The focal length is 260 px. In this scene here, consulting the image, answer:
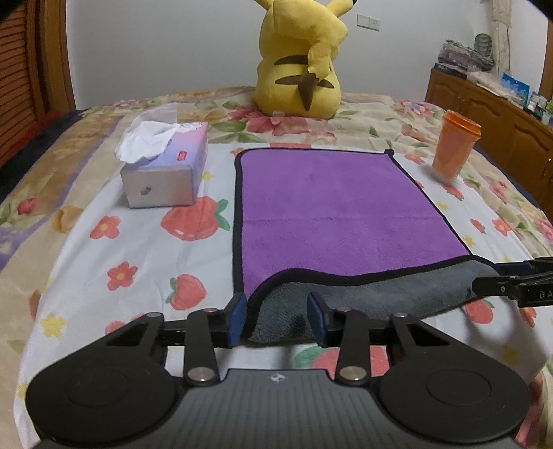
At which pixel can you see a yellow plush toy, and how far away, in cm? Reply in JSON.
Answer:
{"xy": [301, 69], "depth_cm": 52.2}

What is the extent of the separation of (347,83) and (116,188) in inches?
64.71

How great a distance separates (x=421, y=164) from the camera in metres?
0.45

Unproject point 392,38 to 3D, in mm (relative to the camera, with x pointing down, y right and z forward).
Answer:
(-1338, 754, 1199)

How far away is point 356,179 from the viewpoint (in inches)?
14.35

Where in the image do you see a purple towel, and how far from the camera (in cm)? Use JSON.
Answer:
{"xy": [339, 207], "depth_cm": 30.7}

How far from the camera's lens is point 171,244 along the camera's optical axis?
0.804ft

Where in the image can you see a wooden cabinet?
(491, 114)

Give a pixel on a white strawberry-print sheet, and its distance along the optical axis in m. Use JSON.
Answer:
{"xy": [138, 249], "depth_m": 0.235}

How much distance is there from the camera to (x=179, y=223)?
0.877 ft

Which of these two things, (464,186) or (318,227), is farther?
(464,186)

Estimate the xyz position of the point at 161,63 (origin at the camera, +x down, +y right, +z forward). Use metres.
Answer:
(-1.059, -0.711, 1.155)

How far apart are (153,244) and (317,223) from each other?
0.578ft

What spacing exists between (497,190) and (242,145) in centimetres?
63.7

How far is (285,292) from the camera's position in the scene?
0.569 ft

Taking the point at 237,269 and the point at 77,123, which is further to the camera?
the point at 77,123

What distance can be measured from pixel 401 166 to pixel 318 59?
0.32 metres

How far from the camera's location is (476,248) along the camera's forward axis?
282 millimetres

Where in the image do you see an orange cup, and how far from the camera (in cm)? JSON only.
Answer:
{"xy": [455, 149], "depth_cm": 35.9}

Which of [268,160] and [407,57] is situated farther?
[407,57]

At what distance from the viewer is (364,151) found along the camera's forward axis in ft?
1.48

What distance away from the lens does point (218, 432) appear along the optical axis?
4.0cm

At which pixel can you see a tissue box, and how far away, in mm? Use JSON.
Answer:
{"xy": [166, 166], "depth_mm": 254}
